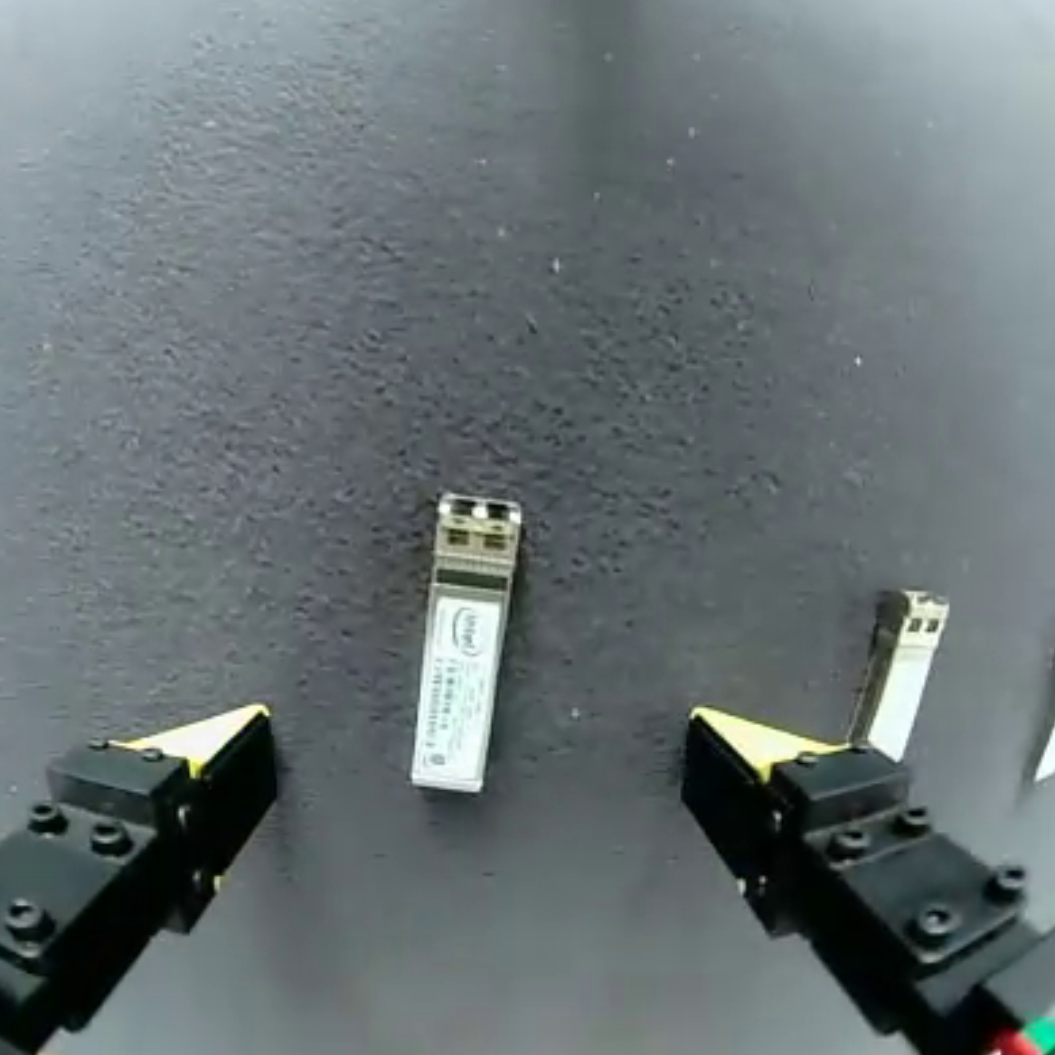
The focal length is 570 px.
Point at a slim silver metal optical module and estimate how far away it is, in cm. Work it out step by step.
Location: (478, 538)
Opposite edges: (427, 639), (499, 647)
Apparent span = √((499 − 427)² + (647 − 639)²) = 72 px
Actual span ≈ 1.3 cm
Distance = focal length × actual span ÷ apparent span = 570 × 1.3 ÷ 72 = 10.3 cm
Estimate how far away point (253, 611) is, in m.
0.10
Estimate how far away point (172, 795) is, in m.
0.07
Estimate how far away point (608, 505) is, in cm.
10.3
